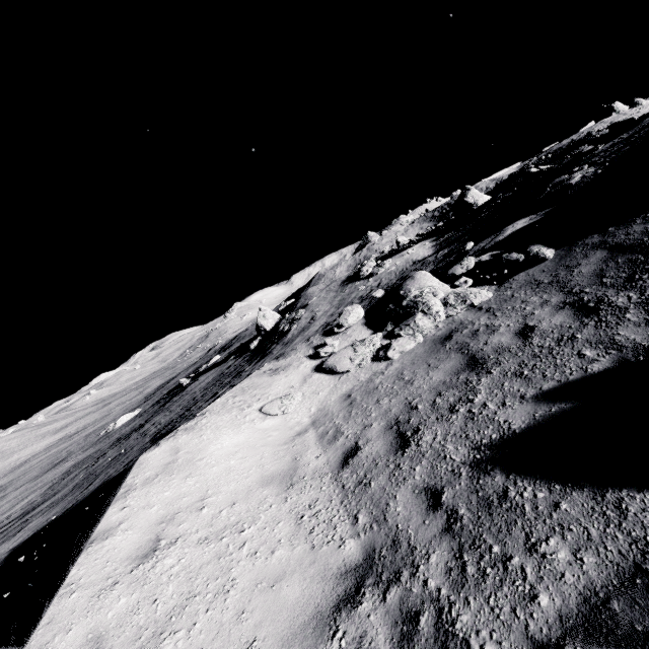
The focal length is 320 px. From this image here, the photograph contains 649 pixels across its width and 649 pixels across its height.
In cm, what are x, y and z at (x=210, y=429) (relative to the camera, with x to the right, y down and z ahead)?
(-288, 265, 818)

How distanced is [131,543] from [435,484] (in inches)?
183

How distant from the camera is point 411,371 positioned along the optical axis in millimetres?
7453

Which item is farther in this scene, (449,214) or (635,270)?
(449,214)

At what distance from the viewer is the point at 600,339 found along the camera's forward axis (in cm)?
500

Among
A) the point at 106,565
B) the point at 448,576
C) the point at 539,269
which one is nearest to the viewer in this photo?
the point at 448,576

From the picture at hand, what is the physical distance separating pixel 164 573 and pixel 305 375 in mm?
6046

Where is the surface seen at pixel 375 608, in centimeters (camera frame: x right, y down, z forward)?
(51, 285, 325)

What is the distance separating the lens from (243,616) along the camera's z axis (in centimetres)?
354

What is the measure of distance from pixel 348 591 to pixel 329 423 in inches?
155

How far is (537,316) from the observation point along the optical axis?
6.58 metres

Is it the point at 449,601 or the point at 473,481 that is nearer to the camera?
the point at 449,601

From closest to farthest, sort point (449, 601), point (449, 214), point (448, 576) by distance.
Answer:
1. point (449, 601)
2. point (448, 576)
3. point (449, 214)

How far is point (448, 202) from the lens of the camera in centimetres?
6731

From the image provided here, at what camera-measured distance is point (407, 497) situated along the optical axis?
4.31m

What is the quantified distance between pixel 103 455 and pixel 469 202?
156 ft

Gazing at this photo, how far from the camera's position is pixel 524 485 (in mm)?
3584

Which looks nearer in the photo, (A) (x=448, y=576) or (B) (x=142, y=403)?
(A) (x=448, y=576)

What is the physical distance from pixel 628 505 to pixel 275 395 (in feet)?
24.9

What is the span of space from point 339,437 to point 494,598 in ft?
13.0

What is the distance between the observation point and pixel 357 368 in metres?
9.12

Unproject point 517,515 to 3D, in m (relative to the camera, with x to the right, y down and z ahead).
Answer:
(1.99, 1.97, 3.34)

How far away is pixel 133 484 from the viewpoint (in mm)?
6480
